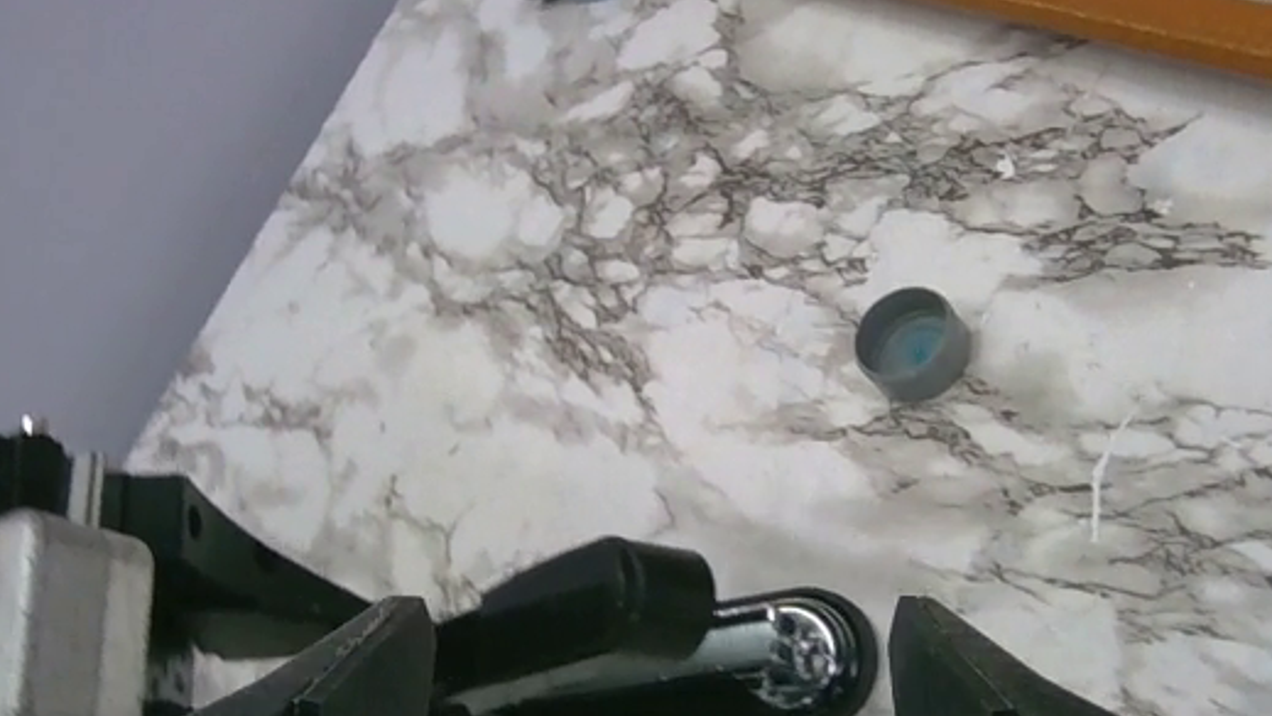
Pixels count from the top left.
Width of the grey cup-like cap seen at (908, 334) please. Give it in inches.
I'd estimate 1.2 inches.

